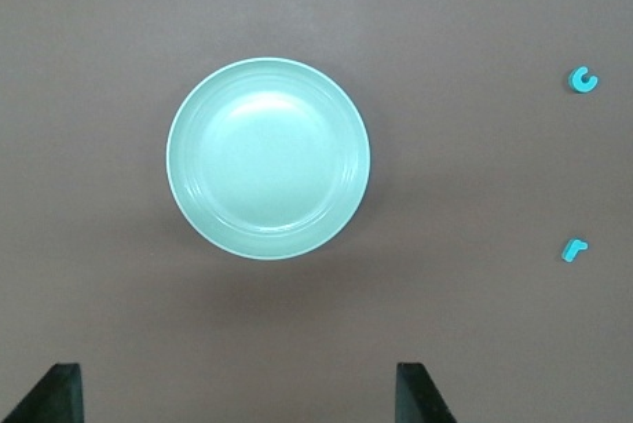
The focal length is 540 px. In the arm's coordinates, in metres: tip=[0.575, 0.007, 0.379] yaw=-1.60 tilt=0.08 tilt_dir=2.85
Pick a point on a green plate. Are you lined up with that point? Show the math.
Green plate: pixel (270, 160)
Going straight down, the gripper lands at: (271, 173)
Gap right in the image: about -0.001 m
Gap up in the image: about 0.012 m
Image right, in the arm's axes = (cos(yaw), sin(yaw)) = (cos(-1.60), sin(-1.60)) = (-0.029, -1.000)
Image up, in the arm's axes = (-sin(yaw), cos(yaw)) = (1.000, -0.029)
Move = gap right * image right + gap up * image up = -0.001 * (-0.029, -1.000) + 0.012 * (1.000, -0.029) = (0.012, 0.001) m
New position = tip + move = (0.575, 0.007) + (0.012, 0.001) = (0.587, 0.008) m
Length of the move = sqrt(0.012^2 + 0.001^2) = 0.012 m
Lined up (within 0.02 m)? 0.012 < 0.02, so yes
